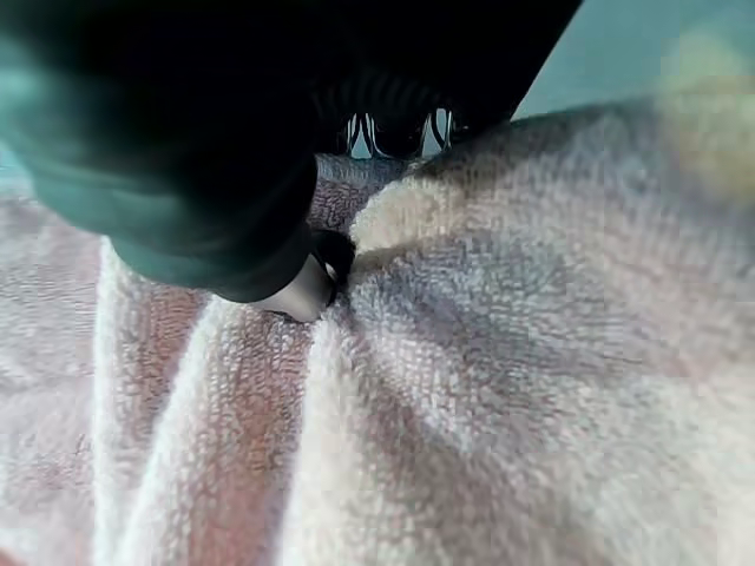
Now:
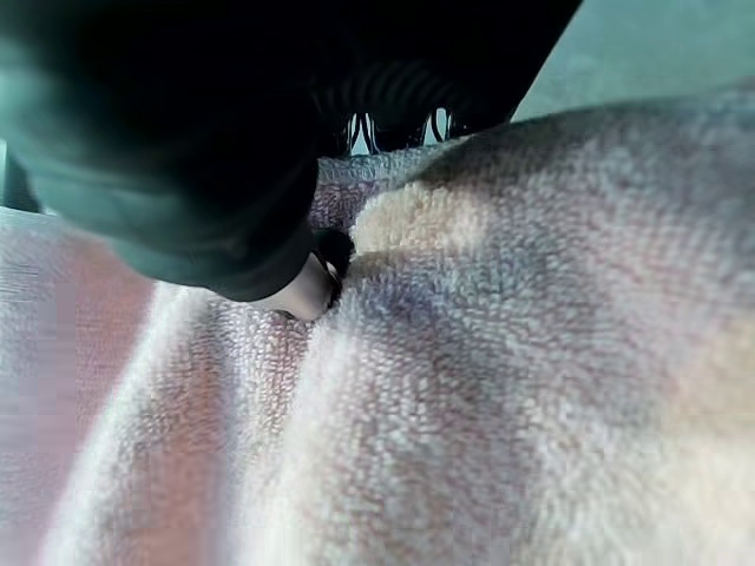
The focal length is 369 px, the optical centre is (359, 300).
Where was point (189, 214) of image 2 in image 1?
on the gripper
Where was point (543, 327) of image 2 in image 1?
moved
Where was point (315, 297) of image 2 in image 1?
moved
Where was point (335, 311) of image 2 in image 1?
moved
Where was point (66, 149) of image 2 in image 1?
on the gripper
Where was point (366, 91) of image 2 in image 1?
on the gripper
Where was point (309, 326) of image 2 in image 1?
moved
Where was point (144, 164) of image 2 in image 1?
on the gripper
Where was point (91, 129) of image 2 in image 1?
on the gripper
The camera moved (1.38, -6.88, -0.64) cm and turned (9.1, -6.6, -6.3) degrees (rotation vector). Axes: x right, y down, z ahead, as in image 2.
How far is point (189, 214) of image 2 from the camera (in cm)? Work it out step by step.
In image 1: it moves with the camera, so can't triangulate
Depth ≈ 6.1 cm
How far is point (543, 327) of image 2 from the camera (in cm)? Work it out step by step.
In image 1: it moved, so can't triangulate
Depth ≈ 9.6 cm
